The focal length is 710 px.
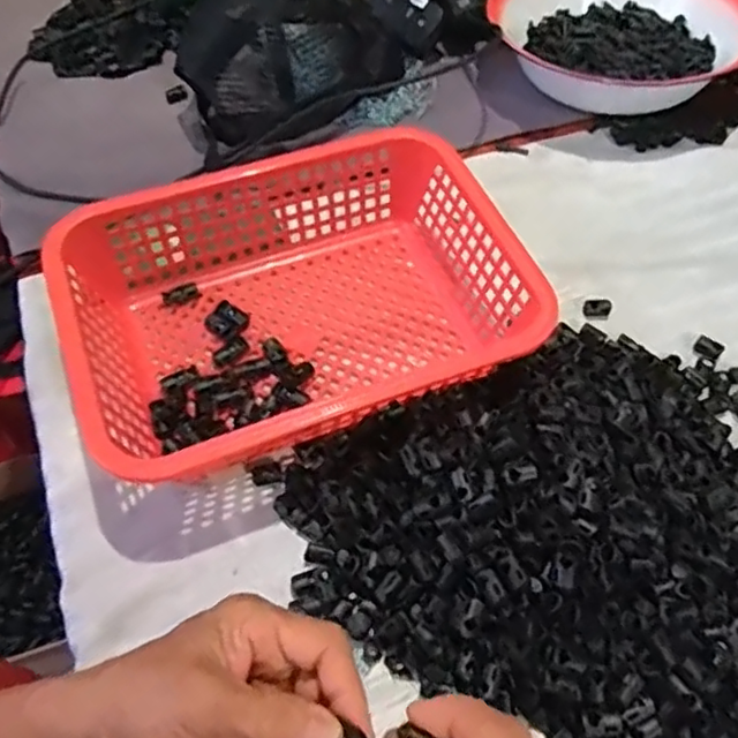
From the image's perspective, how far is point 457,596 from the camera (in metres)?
0.403

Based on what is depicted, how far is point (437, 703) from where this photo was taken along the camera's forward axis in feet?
0.923

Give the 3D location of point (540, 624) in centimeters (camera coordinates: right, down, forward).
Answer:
(9.3, 13.8, 38.2)

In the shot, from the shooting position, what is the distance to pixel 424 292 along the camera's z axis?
1.836ft

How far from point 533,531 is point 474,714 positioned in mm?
142

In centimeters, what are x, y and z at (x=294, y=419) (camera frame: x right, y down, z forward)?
(-4.3, 2.9, 40.6)

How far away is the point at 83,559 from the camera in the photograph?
1.421 ft

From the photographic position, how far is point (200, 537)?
44.6 centimetres

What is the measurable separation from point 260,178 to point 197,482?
0.225 meters

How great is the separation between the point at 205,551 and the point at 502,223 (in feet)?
0.972

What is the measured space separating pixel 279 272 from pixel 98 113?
26.5 centimetres

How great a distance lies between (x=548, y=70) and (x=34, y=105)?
49.0cm

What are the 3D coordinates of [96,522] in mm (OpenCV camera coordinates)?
(-172, 97, 447)

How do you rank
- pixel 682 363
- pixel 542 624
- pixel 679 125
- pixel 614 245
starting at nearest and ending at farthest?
pixel 542 624 < pixel 682 363 < pixel 614 245 < pixel 679 125

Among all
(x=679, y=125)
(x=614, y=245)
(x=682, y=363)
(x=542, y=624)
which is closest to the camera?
(x=542, y=624)

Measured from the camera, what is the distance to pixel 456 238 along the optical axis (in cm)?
53.3

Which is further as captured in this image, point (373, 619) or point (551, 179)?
point (551, 179)

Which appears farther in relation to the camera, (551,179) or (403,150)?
(551,179)

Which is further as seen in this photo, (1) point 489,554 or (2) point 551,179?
(2) point 551,179

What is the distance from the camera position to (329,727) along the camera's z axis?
10.92 inches

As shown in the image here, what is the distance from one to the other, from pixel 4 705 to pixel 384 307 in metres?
0.355

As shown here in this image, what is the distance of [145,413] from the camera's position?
1.576ft

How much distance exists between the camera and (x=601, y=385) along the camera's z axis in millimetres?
478
